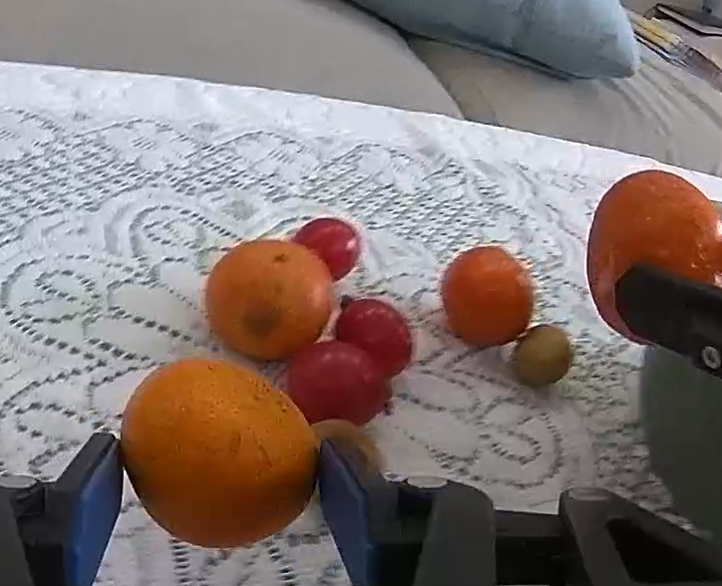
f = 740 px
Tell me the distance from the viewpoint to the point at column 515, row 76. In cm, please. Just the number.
75.2

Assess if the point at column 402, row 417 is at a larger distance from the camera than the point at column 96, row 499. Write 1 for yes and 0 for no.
1

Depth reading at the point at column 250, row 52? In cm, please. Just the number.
57.7

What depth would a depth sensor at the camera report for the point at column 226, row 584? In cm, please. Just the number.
19.9

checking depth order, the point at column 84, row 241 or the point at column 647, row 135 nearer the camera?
point at column 84, row 241

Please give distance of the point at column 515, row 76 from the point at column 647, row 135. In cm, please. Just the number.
16.9

